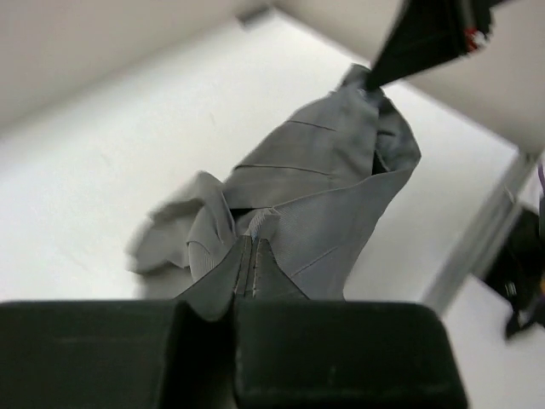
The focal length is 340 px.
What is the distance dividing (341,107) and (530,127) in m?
0.580

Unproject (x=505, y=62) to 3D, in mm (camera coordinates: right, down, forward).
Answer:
(455, -276, 628)

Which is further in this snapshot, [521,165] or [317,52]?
[317,52]

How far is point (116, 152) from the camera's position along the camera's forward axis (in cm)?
56.5

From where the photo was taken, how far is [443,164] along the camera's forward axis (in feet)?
2.032

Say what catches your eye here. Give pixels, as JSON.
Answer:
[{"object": "clothing", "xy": [324, 188]}]

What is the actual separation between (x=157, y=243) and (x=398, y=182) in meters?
0.327

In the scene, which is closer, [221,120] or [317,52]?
[221,120]

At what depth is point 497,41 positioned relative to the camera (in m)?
0.614

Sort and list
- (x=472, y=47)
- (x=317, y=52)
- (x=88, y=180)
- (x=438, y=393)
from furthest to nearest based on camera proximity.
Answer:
1. (x=317, y=52)
2. (x=88, y=180)
3. (x=472, y=47)
4. (x=438, y=393)

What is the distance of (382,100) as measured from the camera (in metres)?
0.324

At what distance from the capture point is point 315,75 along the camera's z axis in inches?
28.27

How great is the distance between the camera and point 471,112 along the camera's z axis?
2.290 feet

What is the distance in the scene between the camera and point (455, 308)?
474 millimetres

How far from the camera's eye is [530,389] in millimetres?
428

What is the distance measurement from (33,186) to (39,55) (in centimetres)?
22.9

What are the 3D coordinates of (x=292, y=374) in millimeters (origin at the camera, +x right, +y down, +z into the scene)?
(2, 15, 30)

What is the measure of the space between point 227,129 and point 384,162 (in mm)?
370
